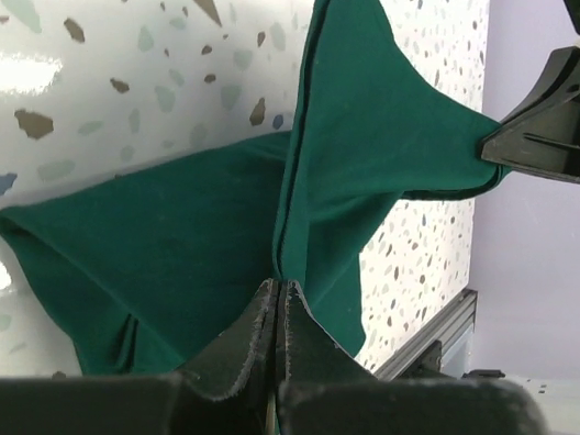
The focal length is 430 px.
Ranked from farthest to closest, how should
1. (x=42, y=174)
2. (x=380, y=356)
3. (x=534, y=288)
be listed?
(x=534, y=288), (x=380, y=356), (x=42, y=174)

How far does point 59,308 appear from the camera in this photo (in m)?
0.25

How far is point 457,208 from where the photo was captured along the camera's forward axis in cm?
75.8

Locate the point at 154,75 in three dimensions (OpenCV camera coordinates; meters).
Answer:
(-0.090, -0.095, 0.287)

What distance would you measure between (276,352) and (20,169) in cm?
21.6

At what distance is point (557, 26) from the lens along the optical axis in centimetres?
69.7

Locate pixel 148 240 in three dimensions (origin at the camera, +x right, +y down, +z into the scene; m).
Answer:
(-0.081, 0.013, 0.251)

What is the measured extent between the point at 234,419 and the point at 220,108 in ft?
1.01

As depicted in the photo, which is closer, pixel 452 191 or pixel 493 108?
pixel 452 191

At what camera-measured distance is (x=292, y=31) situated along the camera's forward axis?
37.6 centimetres

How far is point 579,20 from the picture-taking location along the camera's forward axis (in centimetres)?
32.3

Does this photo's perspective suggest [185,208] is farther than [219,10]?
No

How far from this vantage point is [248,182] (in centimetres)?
30.4

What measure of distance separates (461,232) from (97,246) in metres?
0.70

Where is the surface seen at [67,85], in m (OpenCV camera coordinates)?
(-0.128, -0.076, 0.248)

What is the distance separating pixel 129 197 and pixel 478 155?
0.23 meters

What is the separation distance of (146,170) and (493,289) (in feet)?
2.62

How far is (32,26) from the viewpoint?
0.757ft

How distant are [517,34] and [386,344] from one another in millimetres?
585

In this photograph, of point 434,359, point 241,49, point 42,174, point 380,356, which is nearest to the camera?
point 42,174

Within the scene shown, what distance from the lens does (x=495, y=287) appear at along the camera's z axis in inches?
34.04

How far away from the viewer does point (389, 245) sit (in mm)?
579

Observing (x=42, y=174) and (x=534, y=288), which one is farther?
(x=534, y=288)
